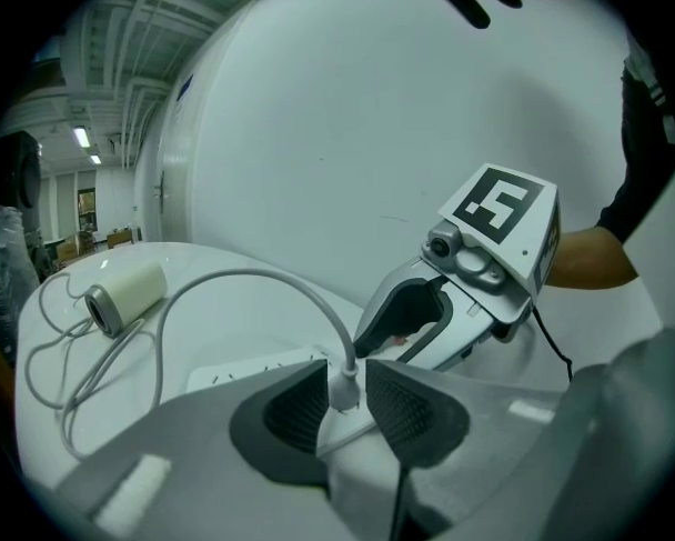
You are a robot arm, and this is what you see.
Prompt: I'm wondering how far the spot at pixel (x=394, y=172) is from the spot at pixel (x=423, y=360). Give it in inches. Just the number.
Response: 10.5

Prompt: How far would I have to move to get from the spot at pixel (x=386, y=142) to the spot at pixel (x=265, y=363) in a straight line in inches? Just the number.
Response: 13.5

Prompt: Could you estimate how far the spot at pixel (x=423, y=360) is from the camera in inches? Just the number.
Response: 3.9

Prompt: what depth is the spot at pixel (x=386, y=142) at
Give it in inches. Just the number.
Response: 9.2

Prompt: which is nearer, the spot at pixel (x=394, y=172) or the spot at pixel (x=265, y=363)
Response: spot at pixel (x=265, y=363)

